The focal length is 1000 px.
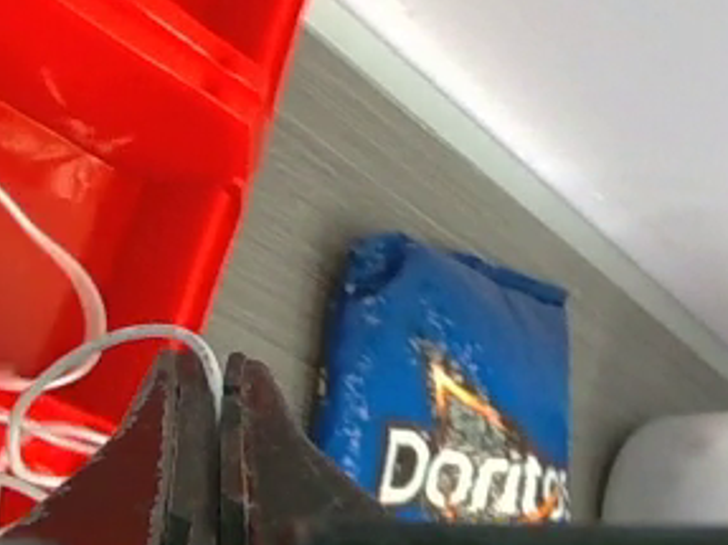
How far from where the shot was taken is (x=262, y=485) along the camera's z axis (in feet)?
0.304

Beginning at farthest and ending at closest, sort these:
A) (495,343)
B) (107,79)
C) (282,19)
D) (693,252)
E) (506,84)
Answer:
(693,252) → (506,84) → (495,343) → (282,19) → (107,79)

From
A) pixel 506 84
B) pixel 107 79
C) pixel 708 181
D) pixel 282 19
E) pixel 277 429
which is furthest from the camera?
pixel 708 181

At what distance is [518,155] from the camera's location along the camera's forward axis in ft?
1.819

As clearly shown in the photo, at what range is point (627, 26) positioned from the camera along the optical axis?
0.449m

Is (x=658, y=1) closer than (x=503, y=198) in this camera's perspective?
Yes

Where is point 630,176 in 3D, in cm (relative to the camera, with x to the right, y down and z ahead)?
(14.2, -5.2, 55.9)

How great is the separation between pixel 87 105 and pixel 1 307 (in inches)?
2.91

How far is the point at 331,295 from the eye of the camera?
1.435 feet

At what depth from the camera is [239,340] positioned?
0.399 metres

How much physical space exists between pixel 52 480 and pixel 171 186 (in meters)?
0.137

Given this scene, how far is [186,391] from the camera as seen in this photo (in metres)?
0.123

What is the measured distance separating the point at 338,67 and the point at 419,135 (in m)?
0.060

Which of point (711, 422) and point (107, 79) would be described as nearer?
point (107, 79)

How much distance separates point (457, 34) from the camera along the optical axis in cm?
48.1

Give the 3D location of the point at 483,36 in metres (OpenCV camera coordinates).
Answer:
(0.055, -0.111, 0.479)

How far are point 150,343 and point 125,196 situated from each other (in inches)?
2.68

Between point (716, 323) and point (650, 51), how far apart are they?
0.291 m

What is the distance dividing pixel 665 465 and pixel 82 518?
50.5 cm

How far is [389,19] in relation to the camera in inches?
18.86

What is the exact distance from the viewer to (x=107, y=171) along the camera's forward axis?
35.6 cm

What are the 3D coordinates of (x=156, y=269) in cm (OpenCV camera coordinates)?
(-7.3, -0.1, 34.3)

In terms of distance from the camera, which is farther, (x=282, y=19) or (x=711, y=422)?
(x=711, y=422)
